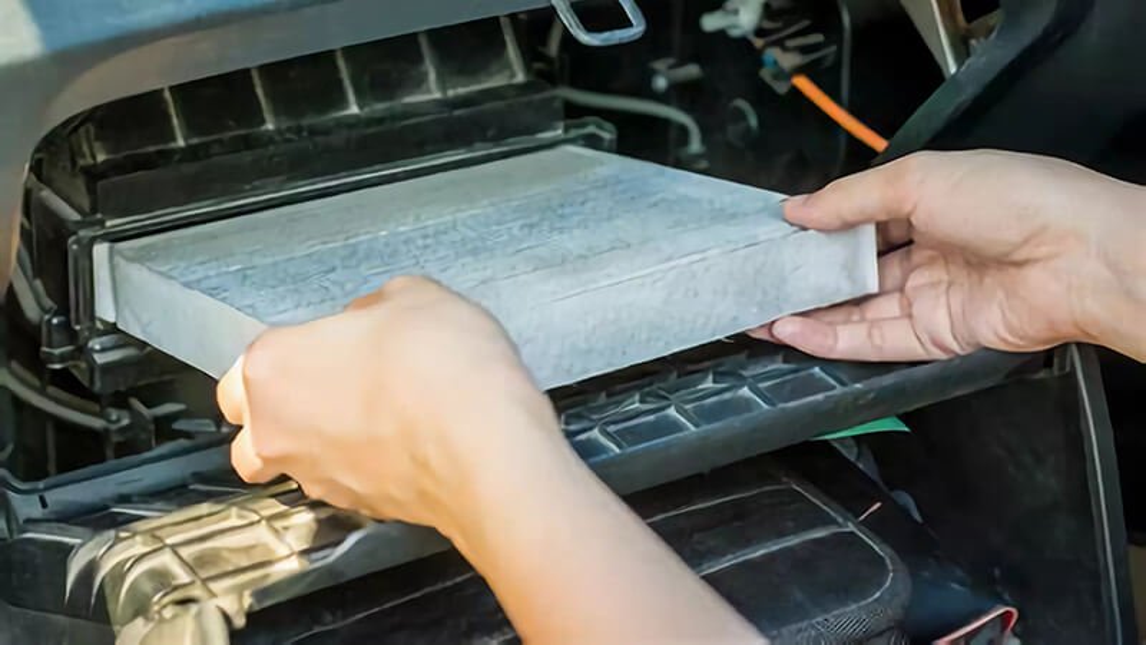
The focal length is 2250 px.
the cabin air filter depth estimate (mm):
748
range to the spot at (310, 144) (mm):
834
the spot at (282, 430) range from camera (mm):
668
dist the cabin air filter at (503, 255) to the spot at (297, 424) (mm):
115
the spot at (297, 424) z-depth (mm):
663
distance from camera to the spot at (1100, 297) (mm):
776
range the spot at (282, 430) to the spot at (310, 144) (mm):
193
